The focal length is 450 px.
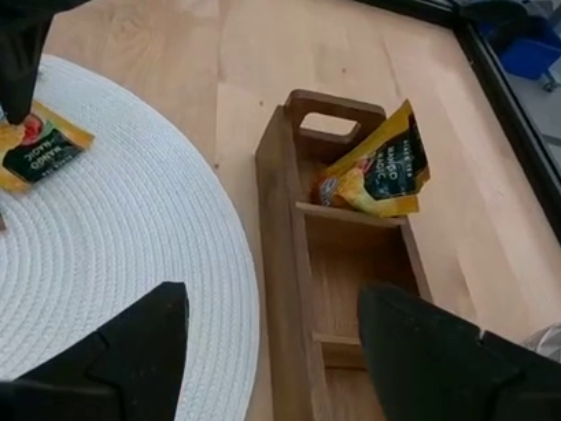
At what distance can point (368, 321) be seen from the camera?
3.89 inches

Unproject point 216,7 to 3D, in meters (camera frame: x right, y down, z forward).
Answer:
(-0.063, -0.197, 0.427)

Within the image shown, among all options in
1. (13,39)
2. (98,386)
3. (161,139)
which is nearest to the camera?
(98,386)

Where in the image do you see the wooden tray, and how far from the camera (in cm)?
[339,283], 28.5 cm

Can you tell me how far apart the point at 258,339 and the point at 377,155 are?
0.132 metres

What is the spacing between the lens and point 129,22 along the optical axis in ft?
1.213

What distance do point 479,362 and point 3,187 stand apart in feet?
0.846

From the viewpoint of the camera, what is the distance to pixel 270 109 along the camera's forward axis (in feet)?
1.209

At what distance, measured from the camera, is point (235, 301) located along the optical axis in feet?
0.837

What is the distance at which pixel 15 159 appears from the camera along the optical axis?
25.1cm

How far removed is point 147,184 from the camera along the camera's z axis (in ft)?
0.919

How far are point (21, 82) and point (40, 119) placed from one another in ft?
0.119

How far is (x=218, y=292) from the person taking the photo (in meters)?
0.255

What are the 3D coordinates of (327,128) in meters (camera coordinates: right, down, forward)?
(0.037, -0.068, 0.375)

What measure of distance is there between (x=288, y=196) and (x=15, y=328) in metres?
0.158

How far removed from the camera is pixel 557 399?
0.172 ft

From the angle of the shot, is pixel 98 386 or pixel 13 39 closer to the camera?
pixel 98 386

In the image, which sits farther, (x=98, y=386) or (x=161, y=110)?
(x=161, y=110)
